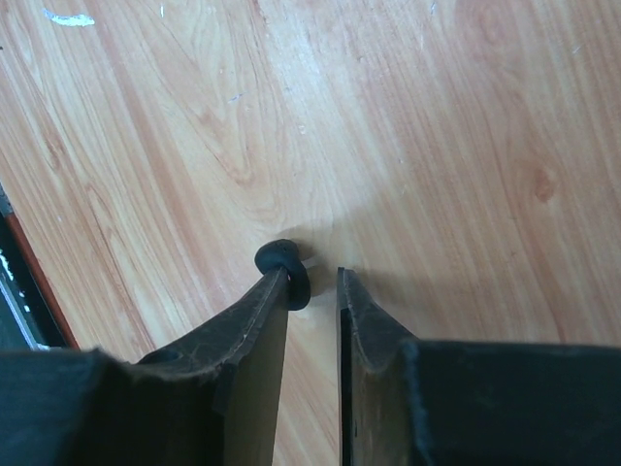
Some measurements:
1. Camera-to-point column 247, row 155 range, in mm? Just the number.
158
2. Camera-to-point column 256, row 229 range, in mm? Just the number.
166
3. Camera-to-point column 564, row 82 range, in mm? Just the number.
105
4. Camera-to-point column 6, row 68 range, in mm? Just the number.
214
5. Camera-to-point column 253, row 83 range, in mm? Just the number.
149
